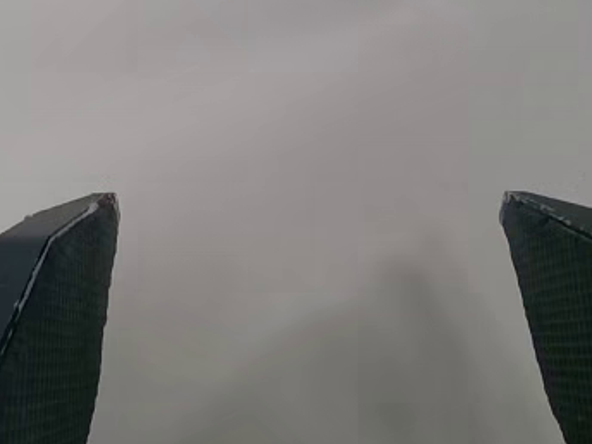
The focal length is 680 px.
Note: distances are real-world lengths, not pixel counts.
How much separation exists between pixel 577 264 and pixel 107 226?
64mm

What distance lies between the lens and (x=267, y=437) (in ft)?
0.341

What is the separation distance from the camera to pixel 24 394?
64mm

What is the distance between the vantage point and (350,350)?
0.366 ft

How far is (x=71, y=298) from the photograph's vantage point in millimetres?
79

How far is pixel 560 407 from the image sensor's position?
8.8 cm

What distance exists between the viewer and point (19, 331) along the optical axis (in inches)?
2.49

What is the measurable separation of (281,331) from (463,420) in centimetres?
3.2

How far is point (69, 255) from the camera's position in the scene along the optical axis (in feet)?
0.261

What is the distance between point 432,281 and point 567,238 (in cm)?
3.4

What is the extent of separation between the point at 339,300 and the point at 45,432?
0.193 feet

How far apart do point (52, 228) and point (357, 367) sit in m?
0.055

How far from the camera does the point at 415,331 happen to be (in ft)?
0.368

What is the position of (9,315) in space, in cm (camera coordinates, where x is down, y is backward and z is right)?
(0.9, -6.3, -2.8)

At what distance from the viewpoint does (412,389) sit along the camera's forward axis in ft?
0.352

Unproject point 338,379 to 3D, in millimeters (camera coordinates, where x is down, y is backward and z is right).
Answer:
(25, -109, 7)

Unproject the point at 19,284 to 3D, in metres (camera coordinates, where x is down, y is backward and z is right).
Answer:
(0.007, -0.067, -0.028)
